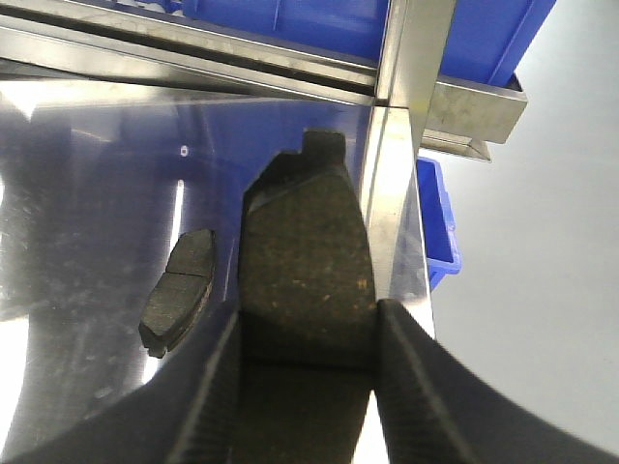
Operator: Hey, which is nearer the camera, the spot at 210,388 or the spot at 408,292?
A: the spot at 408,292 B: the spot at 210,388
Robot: B
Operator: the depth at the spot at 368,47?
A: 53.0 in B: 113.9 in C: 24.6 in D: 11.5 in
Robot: C
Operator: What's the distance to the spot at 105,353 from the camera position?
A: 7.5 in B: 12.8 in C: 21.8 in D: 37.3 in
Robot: B
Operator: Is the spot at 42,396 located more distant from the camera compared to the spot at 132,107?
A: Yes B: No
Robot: B
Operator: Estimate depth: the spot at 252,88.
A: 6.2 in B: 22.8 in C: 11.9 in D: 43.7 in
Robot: B
